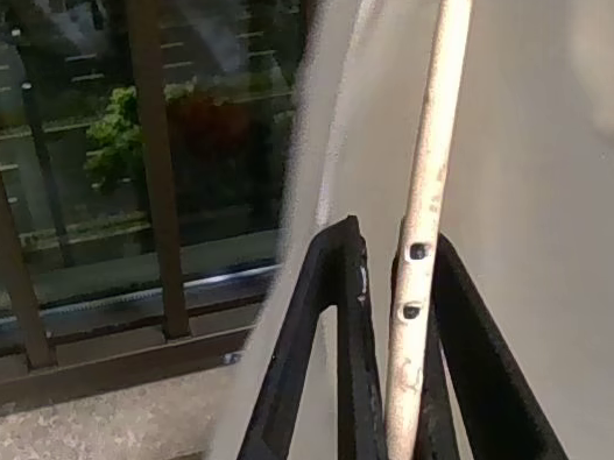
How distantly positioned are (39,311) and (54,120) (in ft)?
0.61

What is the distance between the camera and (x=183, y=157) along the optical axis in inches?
24.55

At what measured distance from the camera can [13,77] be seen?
52.5 cm

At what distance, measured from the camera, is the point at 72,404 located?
0.72m

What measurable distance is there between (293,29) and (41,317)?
0.33 m

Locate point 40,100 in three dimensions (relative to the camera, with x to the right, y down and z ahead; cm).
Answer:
(-18.9, -9.1, 54.3)

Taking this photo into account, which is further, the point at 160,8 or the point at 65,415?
the point at 65,415

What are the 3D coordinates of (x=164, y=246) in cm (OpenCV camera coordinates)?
(-12.1, 1.4, 64.6)

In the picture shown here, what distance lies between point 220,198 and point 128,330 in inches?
6.65

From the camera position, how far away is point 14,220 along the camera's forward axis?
0.60 m

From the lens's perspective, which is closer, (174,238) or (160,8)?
(160,8)

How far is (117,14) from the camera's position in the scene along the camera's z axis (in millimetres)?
520

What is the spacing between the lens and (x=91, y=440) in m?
0.69

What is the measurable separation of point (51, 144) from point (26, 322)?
17.4 cm

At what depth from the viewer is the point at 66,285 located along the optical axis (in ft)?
2.20

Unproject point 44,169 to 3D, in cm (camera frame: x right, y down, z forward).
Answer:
(-20.1, -4.6, 58.3)

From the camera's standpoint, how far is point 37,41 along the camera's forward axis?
515 millimetres

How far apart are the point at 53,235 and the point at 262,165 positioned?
185 mm

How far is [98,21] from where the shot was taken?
20.48 inches

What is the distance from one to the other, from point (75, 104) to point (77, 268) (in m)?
0.17
